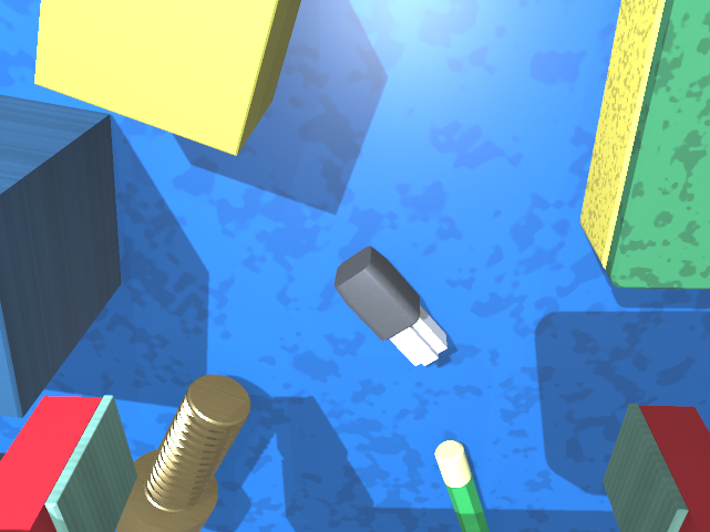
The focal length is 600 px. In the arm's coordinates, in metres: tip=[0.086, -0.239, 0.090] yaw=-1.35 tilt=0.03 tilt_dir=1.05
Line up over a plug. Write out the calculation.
Plug: pixel (389, 305)
Going straight down, the gripper lands at: (382, 295)
Error right in the image ≈ 0.001 m
Error up in the image ≈ -0.003 m
Image right, in the arm's axes = (cos(yaw), sin(yaw)) = (cos(-1.35), sin(-1.35)) = (0.219, -0.976)
Image up, in the arm's axes = (-sin(yaw), cos(yaw)) = (0.976, 0.219)
Move = error right · image right + error up · image up = 0.001 · (0.219, -0.976) + (-0.003) · (0.976, 0.219) = (-0.003, -0.002) m
Goal = tip + move = (0.086, -0.239) + (-0.003, -0.002) = (0.083, -0.241) m
Distance to move = √((-0.003)² + (-0.002)²) = 0.004 m
Lined up before the move (within 0.02 m)? 0.004 < 0.02, so yes
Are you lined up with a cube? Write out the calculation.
Cube: pixel (171, 43)
Going straight down, the gripper lands at: (382, 295)
Error right in the image ≈ -0.039 m
Error up in the image ≈ 0.068 m
Image right, in the arm's axes = (cos(yaw), sin(yaw)) = (cos(-1.35), sin(-1.35)) = (0.219, -0.976)
Image up, in the arm's axes = (-sin(yaw), cos(yaw)) = (0.976, 0.219)
Move = error right · image right + error up · image up = -0.039 · (0.219, -0.976) + 0.068 · (0.976, 0.219) = (0.058, 0.053) m
Goal = tip + move = (0.086, -0.239) + (0.058, 0.053) = (0.144, -0.186) m
Distance to move = √(0.058² + 0.053²) = 0.079 m
Lined up (within 0.02 m)? 0.079 ≥ 0.02, so no
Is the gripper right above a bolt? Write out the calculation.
Bolt: pixel (184, 468)
Going straight down, the gripper lands at: (382, 295)
Error right in the image ≈ -0.058 m
Error up in the image ≈ -0.059 m
Image right, in the arm's axes = (cos(yaw), sin(yaw)) = (cos(-1.35), sin(-1.35)) = (0.219, -0.976)
Image up, in the arm's axes = (-sin(yaw), cos(yaw)) = (0.976, 0.219)
Move = error right · image right + error up · image up = -0.058 · (0.219, -0.976) + (-0.059) · (0.976, 0.219) = (-0.070, 0.044) m
Goal = tip + move = (0.086, -0.239) + (-0.070, 0.044) = (0.016, -0.195) m
Distance to move = √((-0.070)² + 0.044²) = 0.083 m
Lined up (within 0.02 m)? 0.083 ≥ 0.02, so no
